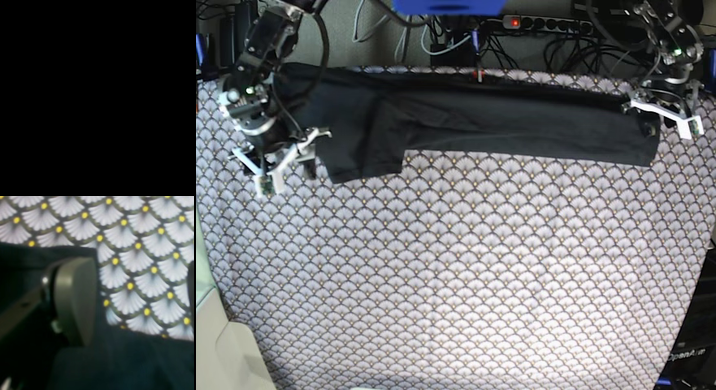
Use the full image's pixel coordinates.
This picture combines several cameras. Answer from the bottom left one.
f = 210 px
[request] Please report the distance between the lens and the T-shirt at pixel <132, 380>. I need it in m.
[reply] 0.169
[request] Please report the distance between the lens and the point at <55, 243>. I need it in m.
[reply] 0.197
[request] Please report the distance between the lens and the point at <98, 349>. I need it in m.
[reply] 0.179
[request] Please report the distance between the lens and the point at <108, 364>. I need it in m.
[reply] 0.175
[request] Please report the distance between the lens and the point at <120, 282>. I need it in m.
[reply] 0.187
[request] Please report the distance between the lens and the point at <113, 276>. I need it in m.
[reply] 0.188
